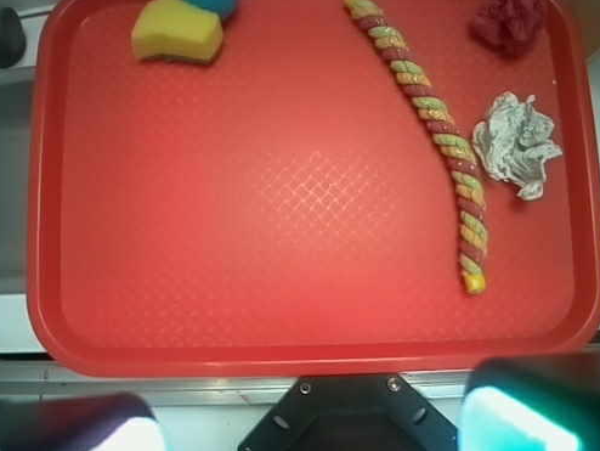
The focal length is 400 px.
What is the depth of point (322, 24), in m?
0.29
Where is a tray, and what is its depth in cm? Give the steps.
Pixel: (316, 331)
Edges: (30, 177), (598, 177)
Apparent size = 598 − 30 = 568 px
True size ≈ 40.8 cm
Depth = focal length × true size ÷ apparent size = 400 × 40.8 ÷ 568 = 28.7 cm
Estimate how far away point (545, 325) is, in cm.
28.5
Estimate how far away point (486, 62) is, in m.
0.29
